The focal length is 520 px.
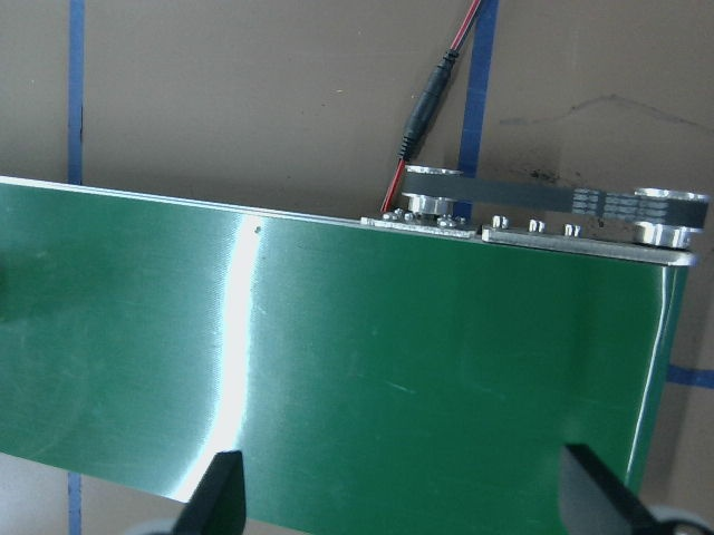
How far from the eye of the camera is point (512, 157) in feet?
0.889

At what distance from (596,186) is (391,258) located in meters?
0.122

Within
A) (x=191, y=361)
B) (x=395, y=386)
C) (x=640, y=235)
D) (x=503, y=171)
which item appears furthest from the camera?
(x=503, y=171)

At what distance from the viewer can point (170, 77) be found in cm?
30.5

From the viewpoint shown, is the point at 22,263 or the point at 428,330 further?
the point at 22,263

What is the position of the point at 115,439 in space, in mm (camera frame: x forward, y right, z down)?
(264, -126, 89)

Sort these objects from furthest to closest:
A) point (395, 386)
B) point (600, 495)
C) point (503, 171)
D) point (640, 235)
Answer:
point (503, 171), point (395, 386), point (640, 235), point (600, 495)

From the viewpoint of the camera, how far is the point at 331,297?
0.755 feet

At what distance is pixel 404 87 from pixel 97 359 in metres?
0.213

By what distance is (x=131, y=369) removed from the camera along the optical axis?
25.8cm

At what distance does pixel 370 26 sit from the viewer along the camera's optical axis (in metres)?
0.276

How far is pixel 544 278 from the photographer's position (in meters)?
0.208

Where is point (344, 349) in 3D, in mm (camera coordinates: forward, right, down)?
(232, -8, 37)

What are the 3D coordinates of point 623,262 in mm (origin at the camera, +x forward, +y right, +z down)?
(200, 101, -2)

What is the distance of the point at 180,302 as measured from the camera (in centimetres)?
24.8

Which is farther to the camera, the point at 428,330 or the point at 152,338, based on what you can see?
the point at 152,338

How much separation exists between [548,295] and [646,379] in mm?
51

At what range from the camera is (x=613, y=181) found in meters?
0.262

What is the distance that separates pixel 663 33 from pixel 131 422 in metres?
0.325

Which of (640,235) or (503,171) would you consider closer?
(640,235)

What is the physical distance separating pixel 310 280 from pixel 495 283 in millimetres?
80

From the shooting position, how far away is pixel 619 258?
20.0cm

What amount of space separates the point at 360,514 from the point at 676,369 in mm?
178
